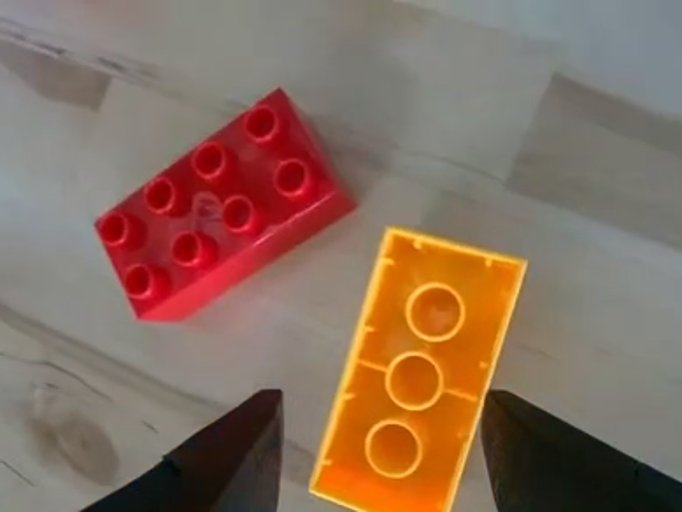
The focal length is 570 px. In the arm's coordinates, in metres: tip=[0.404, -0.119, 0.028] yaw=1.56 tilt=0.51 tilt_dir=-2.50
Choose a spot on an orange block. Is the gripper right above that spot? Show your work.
Orange block: pixel (416, 386)
Spot straight below the gripper: (414, 409)
Error right in the image ≈ 0.000 m
Error up in the image ≈ 0.005 m
Image right, in the arm's axes = (cos(yaw), sin(yaw)) = (cos(1.56), sin(1.56)) = (0.011, 1.000)
Image up, in the arm's axes = (-sin(yaw), cos(yaw)) = (-1.000, 0.011)
Move = error right × image right + error up × image up = 0.000 × (0.011, 1.000) + 0.005 × (-1.000, 0.011) = (-0.005, 0.000) m
Goal = tip + move = (0.404, -0.119) + (-0.005, 0.000) = (0.399, -0.119) m
Distance to move = √((-0.005)² + 0.000²) = 0.005 m
Lined up (within 0.02 m)? 0.005 < 0.02, so yes
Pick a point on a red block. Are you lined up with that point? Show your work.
Red block: pixel (223, 209)
Spot straight below the gripper: (414, 409)
Error right in the image ≈ -0.047 m
Error up in the image ≈ 0.049 m
Image right, in the arm's axes = (cos(yaw), sin(yaw)) = (cos(1.56), sin(1.56)) = (0.011, 1.000)
Image up, in the arm's axes = (-sin(yaw), cos(yaw)) = (-1.000, 0.011)
Move = error right × image right + error up × image up = -0.047 × (0.011, 1.000) + 0.049 × (-1.000, 0.011) = (-0.050, -0.046) m
Goal = tip + move = (0.404, -0.119) + (-0.050, -0.046) = (0.354, -0.165) m
Distance to move = √((-0.050)² + (-0.046)²) = 0.068 m
Lined up (within 0.02 m)? 0.068 ≥ 0.02, so no
